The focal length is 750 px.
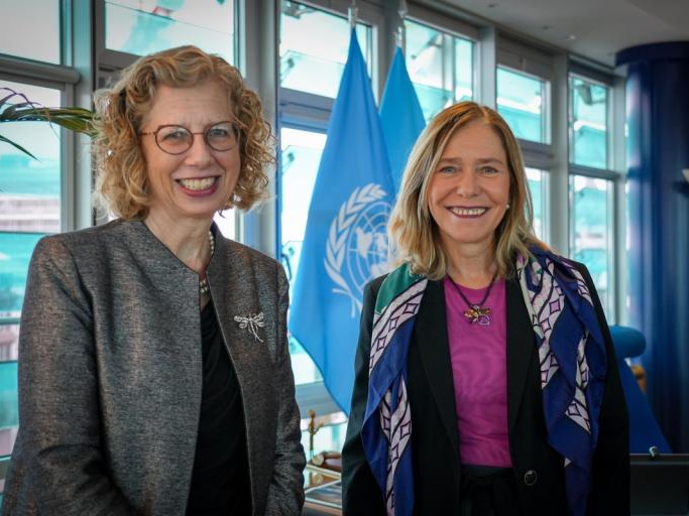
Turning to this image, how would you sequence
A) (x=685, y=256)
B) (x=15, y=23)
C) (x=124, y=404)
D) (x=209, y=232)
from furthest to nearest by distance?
1. (x=685, y=256)
2. (x=15, y=23)
3. (x=209, y=232)
4. (x=124, y=404)

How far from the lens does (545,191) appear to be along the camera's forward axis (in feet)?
20.2

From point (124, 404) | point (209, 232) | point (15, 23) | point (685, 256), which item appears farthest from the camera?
point (685, 256)

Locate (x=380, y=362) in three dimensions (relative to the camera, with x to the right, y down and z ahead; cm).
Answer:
(8, 24, 170)

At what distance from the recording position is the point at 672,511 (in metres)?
2.11

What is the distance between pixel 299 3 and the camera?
13.3 ft

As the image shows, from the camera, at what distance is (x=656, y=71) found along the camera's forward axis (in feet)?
19.4

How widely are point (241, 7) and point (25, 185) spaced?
58.6 inches

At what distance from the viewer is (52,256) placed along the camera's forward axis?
126cm

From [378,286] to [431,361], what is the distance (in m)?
0.30

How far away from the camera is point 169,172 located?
1.37 m

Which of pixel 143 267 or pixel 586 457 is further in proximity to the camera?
pixel 586 457

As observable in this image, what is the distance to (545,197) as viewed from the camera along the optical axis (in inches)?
243

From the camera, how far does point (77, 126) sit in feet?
5.98

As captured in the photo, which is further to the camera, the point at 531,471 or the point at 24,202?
the point at 24,202

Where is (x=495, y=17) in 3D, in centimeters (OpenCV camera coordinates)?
(103, -164, 510)

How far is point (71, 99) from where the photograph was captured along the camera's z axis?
3.03 metres

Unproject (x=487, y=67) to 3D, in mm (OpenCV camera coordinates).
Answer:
(1011, -1349, 5276)

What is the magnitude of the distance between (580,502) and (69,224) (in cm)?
226

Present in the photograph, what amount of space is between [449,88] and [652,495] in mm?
3501

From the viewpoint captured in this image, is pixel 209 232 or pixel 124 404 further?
pixel 209 232

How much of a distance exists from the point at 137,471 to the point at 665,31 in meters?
5.45

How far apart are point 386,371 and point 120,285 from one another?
0.65 m
